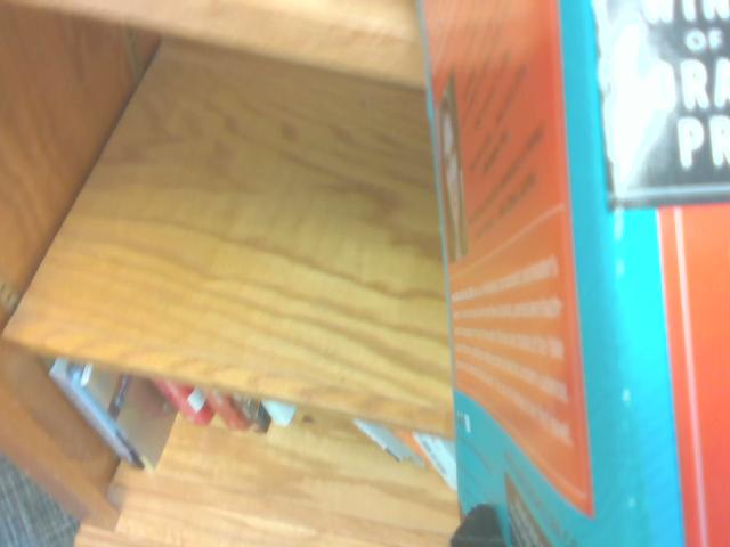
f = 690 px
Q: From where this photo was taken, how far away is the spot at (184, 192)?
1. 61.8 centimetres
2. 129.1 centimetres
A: 1.
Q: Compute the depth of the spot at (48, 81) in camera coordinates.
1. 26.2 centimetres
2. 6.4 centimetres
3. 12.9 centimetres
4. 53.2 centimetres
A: 4.
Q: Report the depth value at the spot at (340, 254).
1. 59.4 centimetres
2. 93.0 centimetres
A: 1.
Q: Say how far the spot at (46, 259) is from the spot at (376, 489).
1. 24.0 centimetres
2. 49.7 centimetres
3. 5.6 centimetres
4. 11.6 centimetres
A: 2.
